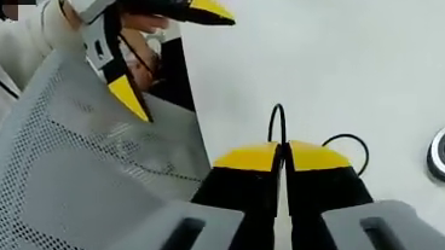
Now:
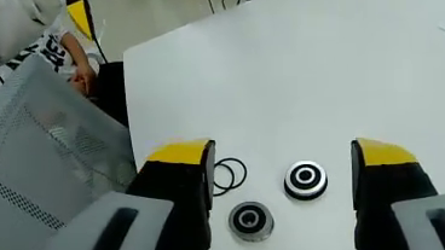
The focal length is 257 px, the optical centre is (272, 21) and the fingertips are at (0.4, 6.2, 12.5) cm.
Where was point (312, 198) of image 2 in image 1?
out of view
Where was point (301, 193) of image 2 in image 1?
out of view
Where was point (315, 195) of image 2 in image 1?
out of view
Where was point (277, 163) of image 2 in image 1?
[409, 135]
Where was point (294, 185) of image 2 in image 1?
[443, 162]
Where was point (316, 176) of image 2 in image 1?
out of view
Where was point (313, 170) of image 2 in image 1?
out of view
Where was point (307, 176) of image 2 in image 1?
out of view
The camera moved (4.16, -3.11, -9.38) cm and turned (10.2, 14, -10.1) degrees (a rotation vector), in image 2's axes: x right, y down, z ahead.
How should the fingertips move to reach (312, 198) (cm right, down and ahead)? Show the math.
Match in image 1: out of view, so can't triangulate
Estimated depth ≈ 21.1 cm
Right of the camera ≈ 4.0 cm
Down from the camera ≈ 17.8 cm
From the fingertips = (right, down, depth) - fingertips = (4.0, 17.8, 21.1) - (0.4, 6.2, 12.5) = (3.6, 11.6, 8.6) cm
Between the fingers? no
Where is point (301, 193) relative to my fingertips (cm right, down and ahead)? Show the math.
Match in image 1: out of view, so can't triangulate
Estimated depth ≈ 20.7 cm
Right of the camera ≈ 2.9 cm
Down from the camera ≈ 16.7 cm
From the fingertips = (right, down, depth) - fingertips = (2.9, 16.7, 20.7) - (0.4, 6.2, 12.5) = (2.5, 10.5, 8.2) cm
Between the fingers? no
